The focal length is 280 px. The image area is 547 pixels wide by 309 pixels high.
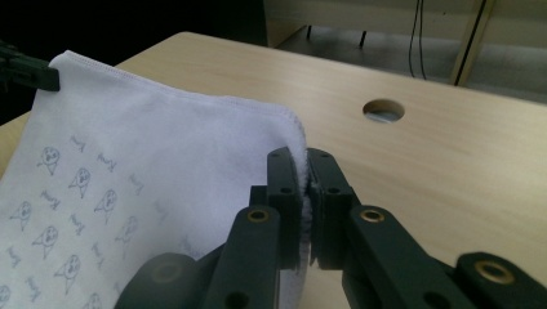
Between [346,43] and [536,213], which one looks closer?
[536,213]

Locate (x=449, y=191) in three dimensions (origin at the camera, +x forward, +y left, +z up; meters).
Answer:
(0.259, -0.164, -0.034)

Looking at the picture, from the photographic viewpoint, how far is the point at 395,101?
0.36 meters

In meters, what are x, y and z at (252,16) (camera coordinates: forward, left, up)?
(1.304, 0.097, 0.646)

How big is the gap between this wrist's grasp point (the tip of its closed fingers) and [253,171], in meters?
0.02

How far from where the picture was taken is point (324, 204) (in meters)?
0.08

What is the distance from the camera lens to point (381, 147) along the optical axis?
1.020 ft

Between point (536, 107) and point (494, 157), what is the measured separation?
0.10 meters

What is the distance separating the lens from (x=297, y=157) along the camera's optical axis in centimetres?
10.9

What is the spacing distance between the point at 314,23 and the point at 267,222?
1.72 metres

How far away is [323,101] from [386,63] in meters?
1.47

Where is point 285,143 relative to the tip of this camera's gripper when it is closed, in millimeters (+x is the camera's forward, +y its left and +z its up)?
(8, 3, 11)

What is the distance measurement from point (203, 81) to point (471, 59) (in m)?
1.32

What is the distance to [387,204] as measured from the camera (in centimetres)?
26.1

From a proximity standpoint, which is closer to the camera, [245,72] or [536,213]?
[536,213]

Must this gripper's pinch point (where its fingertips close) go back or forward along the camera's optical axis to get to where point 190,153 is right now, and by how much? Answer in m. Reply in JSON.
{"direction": "forward", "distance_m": 0.049}

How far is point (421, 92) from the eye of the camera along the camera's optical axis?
0.37 metres

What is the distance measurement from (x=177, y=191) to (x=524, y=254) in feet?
0.84

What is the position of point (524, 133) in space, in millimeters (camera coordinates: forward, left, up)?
(291, -263, 22)

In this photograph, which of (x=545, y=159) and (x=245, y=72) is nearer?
(x=545, y=159)

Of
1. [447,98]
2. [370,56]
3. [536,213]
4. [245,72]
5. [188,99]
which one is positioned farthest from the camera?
[370,56]

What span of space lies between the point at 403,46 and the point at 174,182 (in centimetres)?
193.3

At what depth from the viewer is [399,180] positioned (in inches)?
10.89

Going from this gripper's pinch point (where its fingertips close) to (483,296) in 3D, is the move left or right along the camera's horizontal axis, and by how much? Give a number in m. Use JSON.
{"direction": "right", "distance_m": 0.029}

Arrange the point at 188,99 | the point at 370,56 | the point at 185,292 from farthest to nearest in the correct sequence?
the point at 370,56
the point at 188,99
the point at 185,292

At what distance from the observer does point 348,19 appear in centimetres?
145.9

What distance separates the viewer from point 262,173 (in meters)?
0.13
